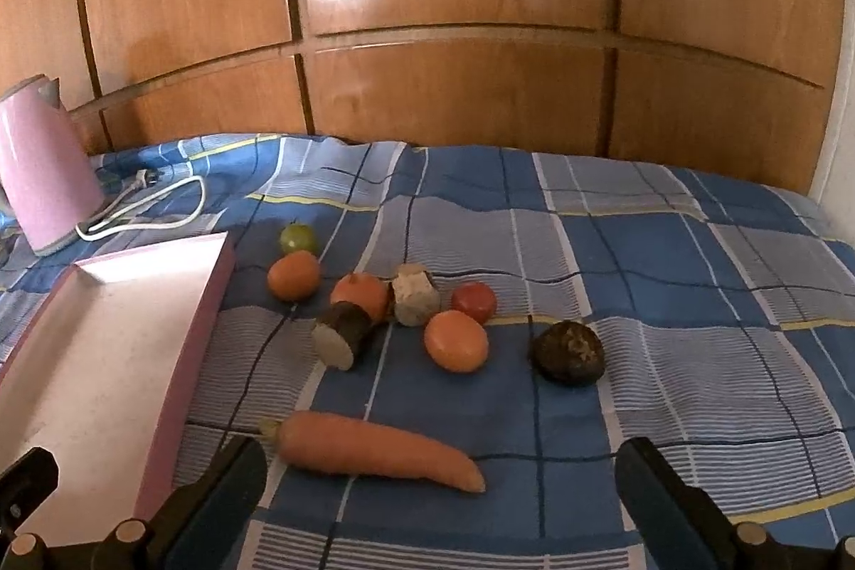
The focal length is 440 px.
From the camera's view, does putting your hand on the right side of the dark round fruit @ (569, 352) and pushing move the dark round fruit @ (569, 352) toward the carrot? yes
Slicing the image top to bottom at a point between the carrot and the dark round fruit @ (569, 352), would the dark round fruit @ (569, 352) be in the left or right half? right
